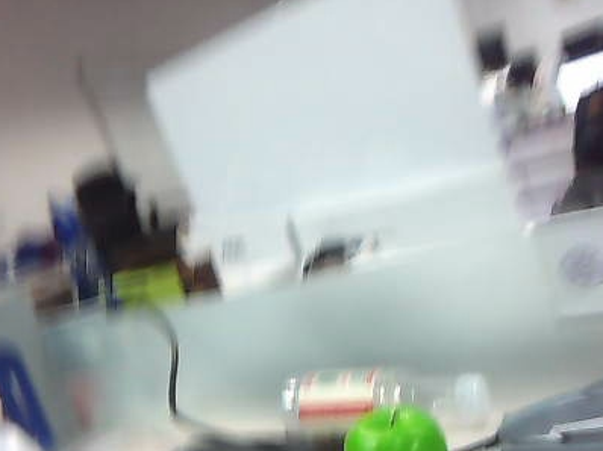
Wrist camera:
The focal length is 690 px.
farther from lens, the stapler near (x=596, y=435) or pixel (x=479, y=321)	pixel (x=479, y=321)
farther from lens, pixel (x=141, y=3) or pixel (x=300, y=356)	pixel (x=141, y=3)
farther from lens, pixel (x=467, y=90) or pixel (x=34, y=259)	pixel (x=34, y=259)
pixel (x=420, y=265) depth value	25.2 inches
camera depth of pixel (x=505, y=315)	24.1 inches
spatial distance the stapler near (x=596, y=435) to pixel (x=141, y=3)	218.2 inches
